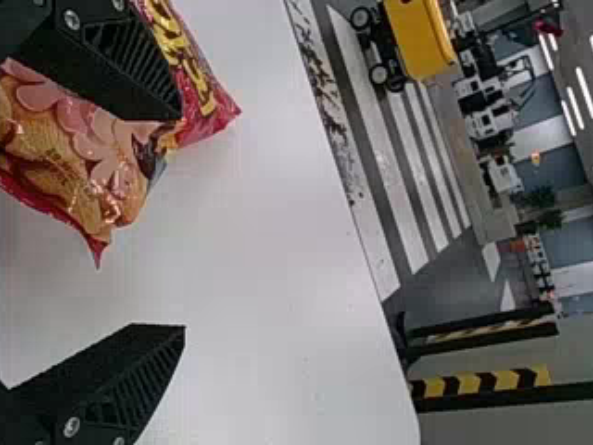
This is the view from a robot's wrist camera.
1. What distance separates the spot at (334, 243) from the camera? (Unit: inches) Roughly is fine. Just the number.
20
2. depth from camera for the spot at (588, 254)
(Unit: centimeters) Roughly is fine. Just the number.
1158
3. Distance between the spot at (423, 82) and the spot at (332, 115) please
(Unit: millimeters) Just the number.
3768
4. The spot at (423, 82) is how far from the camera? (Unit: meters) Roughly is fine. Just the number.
5.73
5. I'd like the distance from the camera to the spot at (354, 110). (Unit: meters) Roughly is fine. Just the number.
2.98
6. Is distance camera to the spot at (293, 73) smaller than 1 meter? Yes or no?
Yes
